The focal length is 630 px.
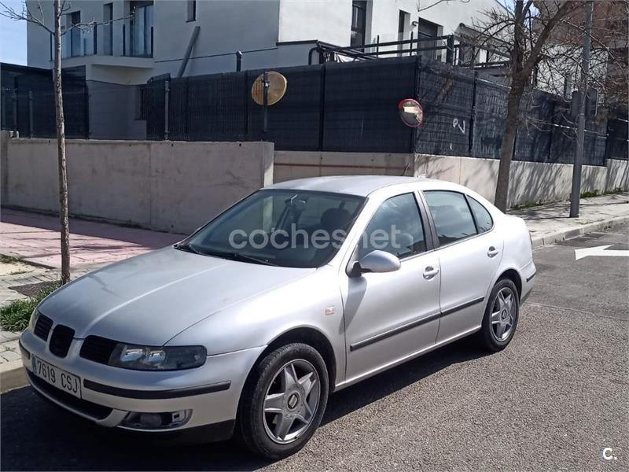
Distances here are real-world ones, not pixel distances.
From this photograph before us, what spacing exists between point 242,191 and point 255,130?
242cm

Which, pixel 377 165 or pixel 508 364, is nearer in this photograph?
pixel 508 364

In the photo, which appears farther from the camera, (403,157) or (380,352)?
(403,157)

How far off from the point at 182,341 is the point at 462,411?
2.14 meters

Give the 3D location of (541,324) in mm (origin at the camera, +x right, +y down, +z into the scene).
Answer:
(2404, 937, 6637)

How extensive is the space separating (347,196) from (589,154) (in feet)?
61.7

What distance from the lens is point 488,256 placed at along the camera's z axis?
17.7 feet

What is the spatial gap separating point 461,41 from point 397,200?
10434 millimetres

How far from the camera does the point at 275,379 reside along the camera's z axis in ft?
11.8

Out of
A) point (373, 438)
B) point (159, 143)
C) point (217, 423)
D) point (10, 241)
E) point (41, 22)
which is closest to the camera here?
point (217, 423)

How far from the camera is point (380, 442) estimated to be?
3867mm

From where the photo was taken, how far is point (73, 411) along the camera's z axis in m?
3.42

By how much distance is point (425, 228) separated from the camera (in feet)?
15.9

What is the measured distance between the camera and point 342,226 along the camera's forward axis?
4.39 m

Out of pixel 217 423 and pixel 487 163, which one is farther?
pixel 487 163

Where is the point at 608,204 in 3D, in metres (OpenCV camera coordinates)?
(9.03, -0.98, 19.20)

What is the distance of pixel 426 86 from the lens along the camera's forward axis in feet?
38.8

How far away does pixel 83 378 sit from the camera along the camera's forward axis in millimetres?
3330

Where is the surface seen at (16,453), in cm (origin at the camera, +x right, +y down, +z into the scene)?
(-174, 127, 366)

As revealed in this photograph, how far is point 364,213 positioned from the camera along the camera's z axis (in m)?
4.46

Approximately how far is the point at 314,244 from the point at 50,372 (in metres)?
1.84

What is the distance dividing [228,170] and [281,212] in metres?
7.14

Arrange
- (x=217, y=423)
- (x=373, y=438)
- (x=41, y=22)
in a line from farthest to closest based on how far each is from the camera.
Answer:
1. (x=41, y=22)
2. (x=373, y=438)
3. (x=217, y=423)
